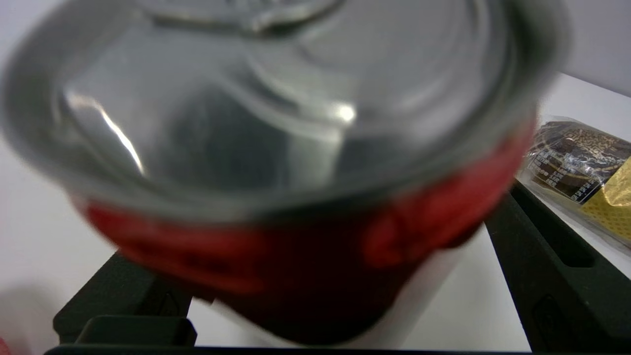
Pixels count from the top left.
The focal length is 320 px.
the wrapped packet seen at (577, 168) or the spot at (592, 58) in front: the wrapped packet seen at (577, 168)
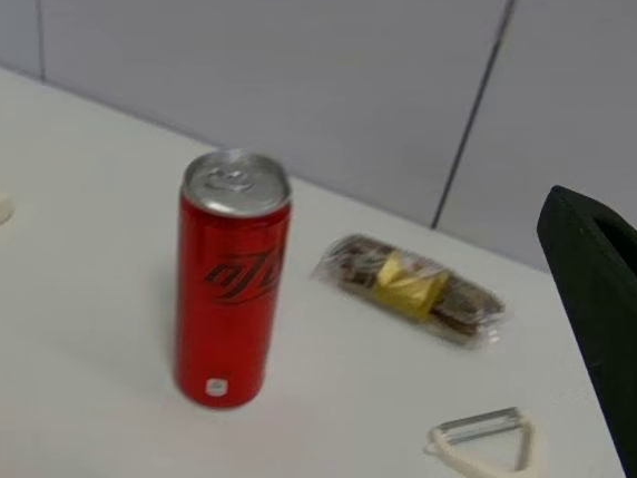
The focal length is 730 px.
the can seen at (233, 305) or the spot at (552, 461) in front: the can seen at (233, 305)
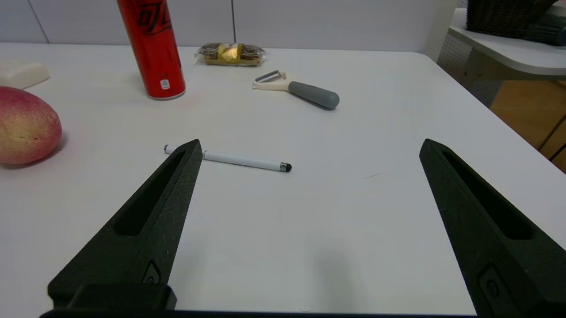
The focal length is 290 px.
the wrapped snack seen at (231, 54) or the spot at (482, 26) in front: the wrapped snack seen at (231, 54)
